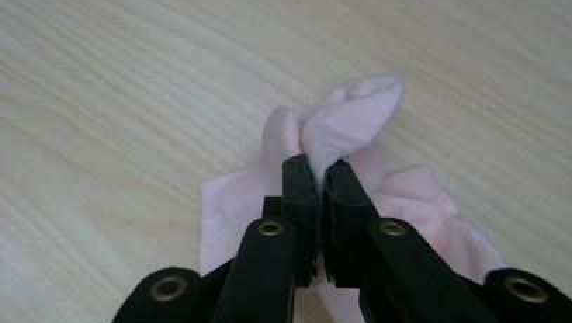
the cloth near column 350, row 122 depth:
11.7 centimeters.
